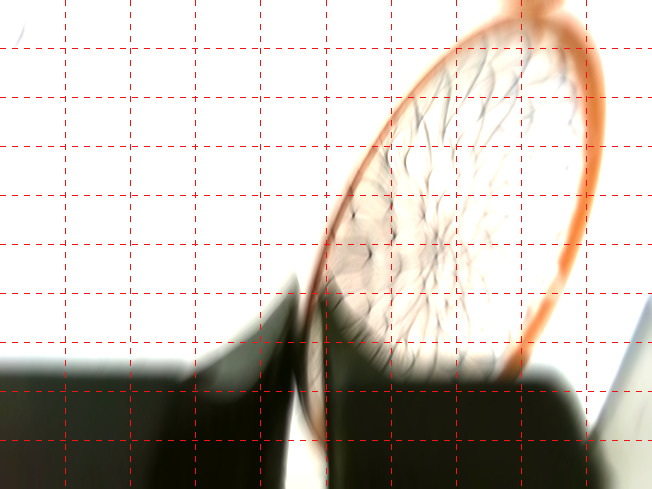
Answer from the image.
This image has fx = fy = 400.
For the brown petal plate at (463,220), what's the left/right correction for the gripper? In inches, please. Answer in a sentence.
Taken left-right from the claw, the brown petal plate at (463,220) is located 3.0 in to the right.
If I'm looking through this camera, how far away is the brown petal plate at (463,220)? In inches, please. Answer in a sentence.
The estimated depth of the brown petal plate at (463,220) from the camera is 8.1 in.
